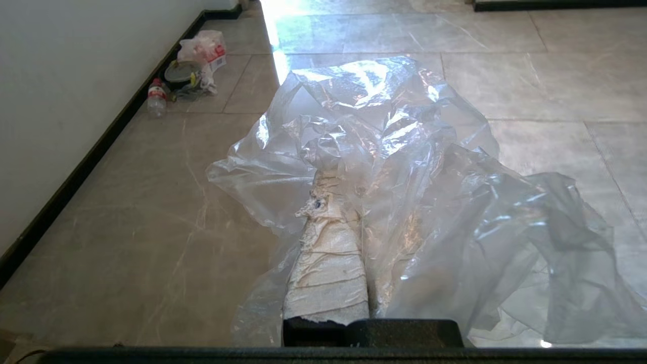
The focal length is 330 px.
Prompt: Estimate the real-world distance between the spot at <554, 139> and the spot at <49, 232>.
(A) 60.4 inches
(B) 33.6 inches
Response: (A)

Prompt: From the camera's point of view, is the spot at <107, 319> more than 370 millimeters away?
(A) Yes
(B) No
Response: (A)

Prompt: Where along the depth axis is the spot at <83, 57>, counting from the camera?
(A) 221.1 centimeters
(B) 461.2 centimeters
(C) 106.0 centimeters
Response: (C)

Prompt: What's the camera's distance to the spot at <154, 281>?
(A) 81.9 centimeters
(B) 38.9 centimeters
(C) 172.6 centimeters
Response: (A)

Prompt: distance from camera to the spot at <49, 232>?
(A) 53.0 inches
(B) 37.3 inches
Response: (B)

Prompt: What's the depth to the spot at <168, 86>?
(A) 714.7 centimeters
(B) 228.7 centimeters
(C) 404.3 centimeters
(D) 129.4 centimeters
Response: (D)

